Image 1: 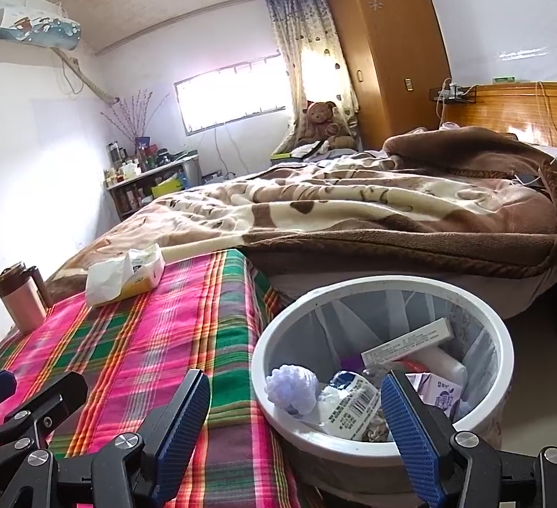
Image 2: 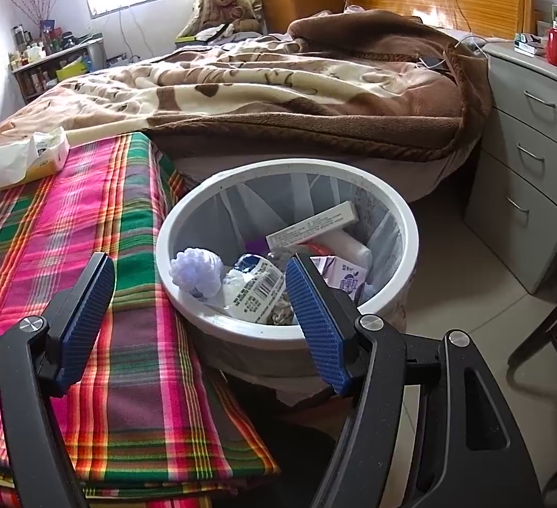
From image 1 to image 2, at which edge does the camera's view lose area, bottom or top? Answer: top
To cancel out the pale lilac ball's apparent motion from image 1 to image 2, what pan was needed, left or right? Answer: left
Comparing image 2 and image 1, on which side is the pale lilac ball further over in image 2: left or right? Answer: left
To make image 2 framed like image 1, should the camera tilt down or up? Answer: up
